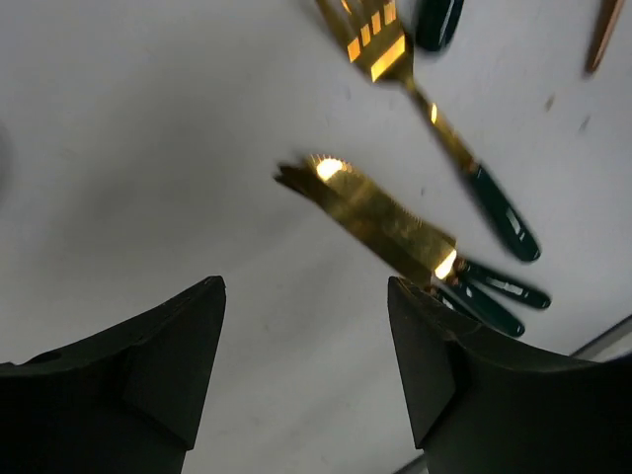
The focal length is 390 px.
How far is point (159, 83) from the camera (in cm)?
14.0
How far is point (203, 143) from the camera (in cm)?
15.4
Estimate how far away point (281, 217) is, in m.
0.180
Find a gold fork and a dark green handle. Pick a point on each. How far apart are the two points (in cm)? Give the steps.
Gold fork: pixel (371, 35), depth ≈ 14.3 cm
Dark green handle: pixel (514, 232), depth ≈ 20.7 cm
Difference in the image plane ≈ 11.2 cm
Depth difference = 20.7 - 14.3 = 6.4 cm
Straight-line distance = sqrt(difference in the image plane^2 + depth difference^2) = sqrt(11.2^2 + 6.4^2) = 12.9 cm
